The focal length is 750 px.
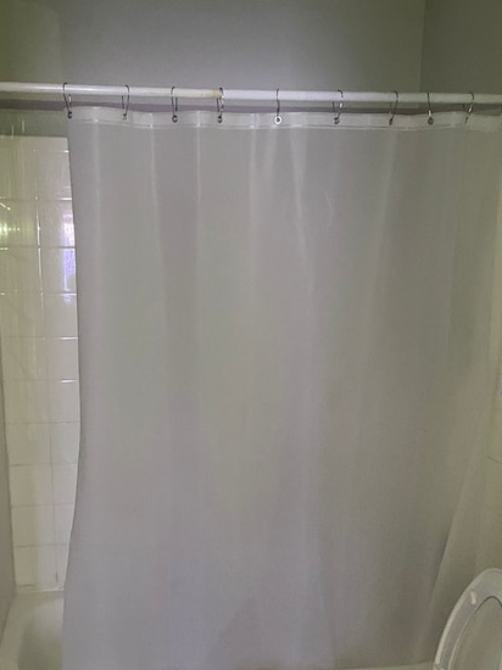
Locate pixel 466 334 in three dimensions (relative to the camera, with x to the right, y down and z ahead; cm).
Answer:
(58, 0, 207)

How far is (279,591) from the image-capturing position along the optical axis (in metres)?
2.09

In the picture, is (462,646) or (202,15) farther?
(202,15)

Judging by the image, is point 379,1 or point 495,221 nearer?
point 495,221

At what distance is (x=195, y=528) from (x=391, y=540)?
0.56 m

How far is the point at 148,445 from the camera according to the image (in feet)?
6.34

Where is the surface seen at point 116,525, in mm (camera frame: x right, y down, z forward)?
(-360, 511, 1956)

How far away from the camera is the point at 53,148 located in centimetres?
249

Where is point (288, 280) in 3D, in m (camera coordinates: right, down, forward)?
(0.09, -0.14, 1.96)

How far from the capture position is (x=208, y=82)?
101 inches

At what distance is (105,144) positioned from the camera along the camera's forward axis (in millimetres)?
1818

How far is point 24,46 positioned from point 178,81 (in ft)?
1.65

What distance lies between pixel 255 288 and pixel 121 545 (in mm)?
775

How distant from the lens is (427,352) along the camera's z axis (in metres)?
2.05

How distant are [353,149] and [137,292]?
0.65 m

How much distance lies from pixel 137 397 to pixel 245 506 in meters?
0.43

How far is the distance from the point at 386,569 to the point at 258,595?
14.7 inches

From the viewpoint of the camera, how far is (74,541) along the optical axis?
1951 mm

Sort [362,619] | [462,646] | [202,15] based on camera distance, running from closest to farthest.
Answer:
[462,646]
[362,619]
[202,15]

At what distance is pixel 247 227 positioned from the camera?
193 cm

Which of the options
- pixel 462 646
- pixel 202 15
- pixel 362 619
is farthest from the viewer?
pixel 202 15

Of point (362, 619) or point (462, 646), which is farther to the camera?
point (362, 619)

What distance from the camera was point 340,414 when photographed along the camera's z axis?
203cm
